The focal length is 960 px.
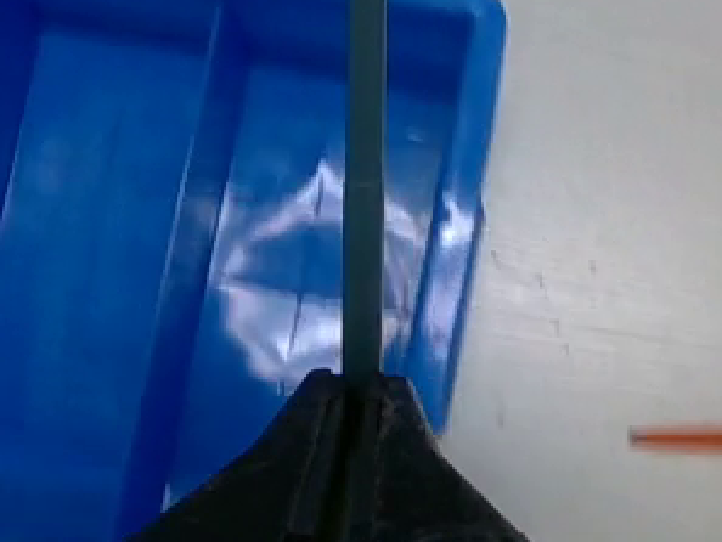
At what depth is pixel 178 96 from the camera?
369 mm

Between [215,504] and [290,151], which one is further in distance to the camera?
[290,151]

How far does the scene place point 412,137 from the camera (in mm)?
362

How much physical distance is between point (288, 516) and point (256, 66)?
29.8 centimetres

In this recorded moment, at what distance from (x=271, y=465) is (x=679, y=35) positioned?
0.314m

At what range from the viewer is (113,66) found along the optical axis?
0.371 meters

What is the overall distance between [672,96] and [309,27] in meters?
0.142

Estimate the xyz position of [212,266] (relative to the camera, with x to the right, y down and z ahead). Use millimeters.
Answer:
(-56, -2, 364)

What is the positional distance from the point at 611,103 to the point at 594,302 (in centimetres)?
7.7

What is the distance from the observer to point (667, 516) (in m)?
0.349

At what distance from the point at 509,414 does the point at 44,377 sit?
6.90 inches

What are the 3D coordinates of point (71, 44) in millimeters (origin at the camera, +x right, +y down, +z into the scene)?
(-111, -87, 373)

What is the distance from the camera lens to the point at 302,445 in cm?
10.9

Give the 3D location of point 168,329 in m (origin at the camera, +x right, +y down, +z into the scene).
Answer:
(-0.067, 0.021, 0.339)

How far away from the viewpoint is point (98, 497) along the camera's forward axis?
14.07 inches

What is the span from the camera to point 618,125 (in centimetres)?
36.2

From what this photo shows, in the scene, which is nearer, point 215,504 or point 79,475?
point 215,504

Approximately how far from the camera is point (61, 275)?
36.6 cm

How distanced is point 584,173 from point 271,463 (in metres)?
0.281

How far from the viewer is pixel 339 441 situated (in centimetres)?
12.0
